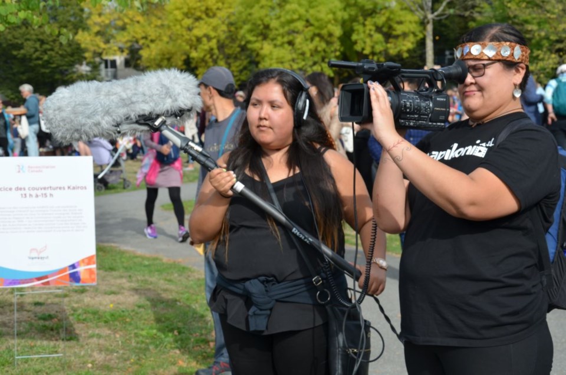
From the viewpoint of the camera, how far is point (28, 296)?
286 inches

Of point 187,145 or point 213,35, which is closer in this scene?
point 187,145

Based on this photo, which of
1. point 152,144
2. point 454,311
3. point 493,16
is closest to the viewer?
point 454,311

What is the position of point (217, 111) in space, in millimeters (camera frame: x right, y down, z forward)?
(-486, -561, 5582)

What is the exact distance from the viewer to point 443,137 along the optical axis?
2.85 metres

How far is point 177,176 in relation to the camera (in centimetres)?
1051

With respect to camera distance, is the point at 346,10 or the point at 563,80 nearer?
the point at 563,80

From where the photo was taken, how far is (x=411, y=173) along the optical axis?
2.44 metres

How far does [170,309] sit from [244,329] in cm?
362

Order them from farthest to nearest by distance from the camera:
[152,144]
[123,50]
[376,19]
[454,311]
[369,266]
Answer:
[123,50] > [376,19] > [152,144] > [369,266] > [454,311]

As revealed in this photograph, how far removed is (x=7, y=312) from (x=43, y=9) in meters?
2.98

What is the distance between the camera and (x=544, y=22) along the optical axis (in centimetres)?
3116

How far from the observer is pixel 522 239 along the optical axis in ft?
8.46

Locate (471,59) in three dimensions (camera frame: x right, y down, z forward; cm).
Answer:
(67, -45, 266)

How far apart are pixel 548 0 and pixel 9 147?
20813mm

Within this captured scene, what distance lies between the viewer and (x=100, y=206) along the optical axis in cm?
1421

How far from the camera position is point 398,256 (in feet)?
30.7

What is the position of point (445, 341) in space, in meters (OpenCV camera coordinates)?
(0.56, 0.53, 2.61)

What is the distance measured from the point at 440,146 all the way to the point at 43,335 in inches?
168

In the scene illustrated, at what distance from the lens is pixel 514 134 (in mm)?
2570

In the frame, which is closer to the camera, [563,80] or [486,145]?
[486,145]

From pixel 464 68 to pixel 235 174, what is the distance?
1.23 metres

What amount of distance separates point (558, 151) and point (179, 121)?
73.1 inches
